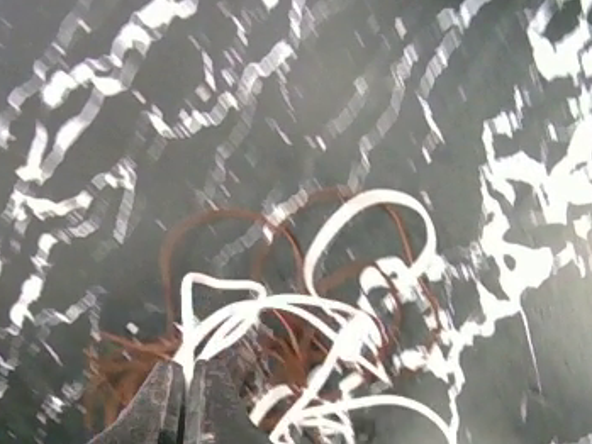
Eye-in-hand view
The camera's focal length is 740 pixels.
What's the z-distance of pixel x=441, y=390 from the camera, in cm? No need to be exact.
Answer: 29 cm.
what is distance of pixel x=438, y=246 to the camera
In cm, please. No need to be exact.
Answer: 31 cm.
Find the distance between pixel x=311, y=327 and the camera. In cm, please. No need to be exact.
Answer: 32 cm.
Which is closest to the camera between pixel x=404, y=0 and pixel x=530, y=358?
Answer: Pixel x=530, y=358.
depth of pixel x=377, y=19
In cm, please. No need to be exact.
Answer: 34 cm.
Tell me how far into the scene pixel x=51, y=109 sits, measured from the camera. In cm, please. No need to be exact.
Answer: 40 cm.
I want to know how far pixel x=377, y=19 is from pixel x=530, y=358. In cm, please. No need to be exact.
Answer: 16 cm.
